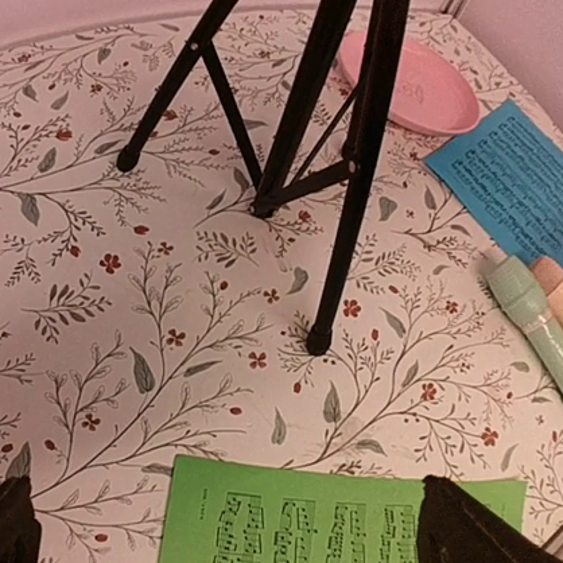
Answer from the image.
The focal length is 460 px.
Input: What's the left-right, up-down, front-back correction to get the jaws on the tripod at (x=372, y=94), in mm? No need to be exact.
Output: 71 mm to the right / 80 mm up / 161 mm forward
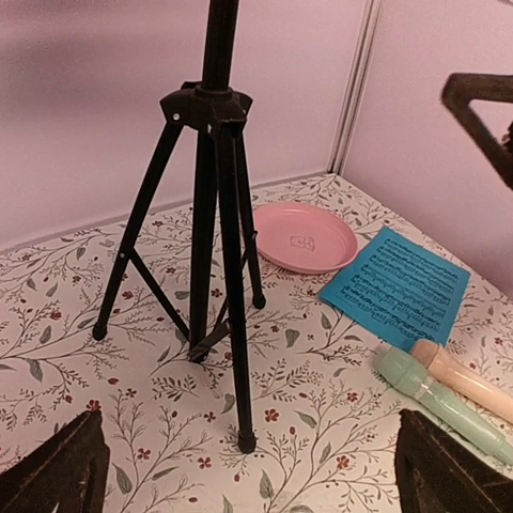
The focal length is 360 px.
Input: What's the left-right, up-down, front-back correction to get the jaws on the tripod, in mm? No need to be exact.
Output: 29 mm to the left / 76 mm up / 179 mm forward
